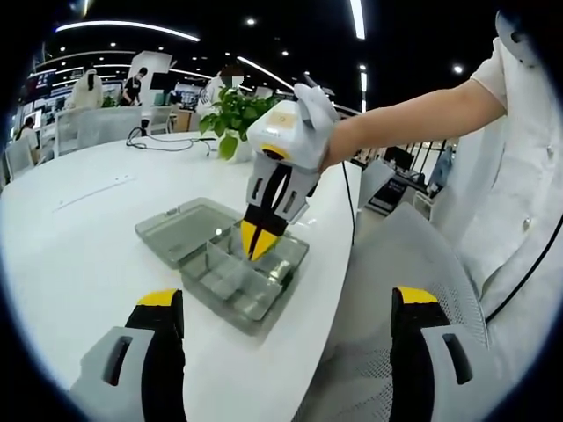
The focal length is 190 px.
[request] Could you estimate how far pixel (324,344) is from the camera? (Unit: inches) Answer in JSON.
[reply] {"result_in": 7.2}
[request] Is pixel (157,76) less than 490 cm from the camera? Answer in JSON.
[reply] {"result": true}
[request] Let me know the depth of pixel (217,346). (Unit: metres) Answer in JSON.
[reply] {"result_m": 0.149}
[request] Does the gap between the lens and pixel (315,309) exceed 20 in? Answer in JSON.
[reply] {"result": false}
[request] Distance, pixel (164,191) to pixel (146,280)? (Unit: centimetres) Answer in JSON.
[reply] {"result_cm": 26.6}
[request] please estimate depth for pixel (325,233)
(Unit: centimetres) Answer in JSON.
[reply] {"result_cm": 42.3}
